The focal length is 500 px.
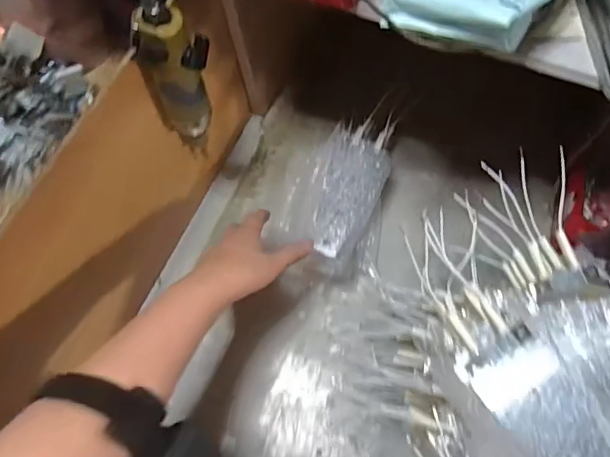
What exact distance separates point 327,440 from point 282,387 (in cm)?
7.2

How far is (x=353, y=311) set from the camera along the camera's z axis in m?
0.584

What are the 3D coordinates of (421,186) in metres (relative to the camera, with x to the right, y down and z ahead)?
(0.155, -0.056, 0.648)

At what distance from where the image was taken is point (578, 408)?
1.113 ft

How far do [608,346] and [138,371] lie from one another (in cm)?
33.9

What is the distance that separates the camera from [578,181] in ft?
1.770

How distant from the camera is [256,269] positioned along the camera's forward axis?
18.01 inches

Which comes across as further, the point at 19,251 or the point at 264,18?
the point at 264,18

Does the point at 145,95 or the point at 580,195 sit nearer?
the point at 145,95

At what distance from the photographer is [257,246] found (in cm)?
47.4

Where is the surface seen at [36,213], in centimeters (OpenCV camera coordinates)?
(-18.9, -1.2, 40.0)

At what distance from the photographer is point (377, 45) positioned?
0.687m

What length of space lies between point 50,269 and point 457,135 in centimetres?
47.8

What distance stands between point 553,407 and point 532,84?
40.3 cm

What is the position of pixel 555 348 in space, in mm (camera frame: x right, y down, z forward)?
(192, 92, 366)

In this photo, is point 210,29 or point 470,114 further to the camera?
point 470,114

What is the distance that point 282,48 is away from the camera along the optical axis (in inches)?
28.06

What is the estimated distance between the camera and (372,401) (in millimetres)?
548

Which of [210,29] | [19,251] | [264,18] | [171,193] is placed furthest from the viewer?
[264,18]

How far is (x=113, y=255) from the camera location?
1.778 ft

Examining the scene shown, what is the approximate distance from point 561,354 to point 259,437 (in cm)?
32.9

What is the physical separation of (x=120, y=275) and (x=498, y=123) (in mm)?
479

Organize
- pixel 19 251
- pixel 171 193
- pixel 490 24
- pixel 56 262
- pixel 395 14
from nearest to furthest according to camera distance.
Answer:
pixel 490 24 → pixel 395 14 → pixel 19 251 → pixel 56 262 → pixel 171 193
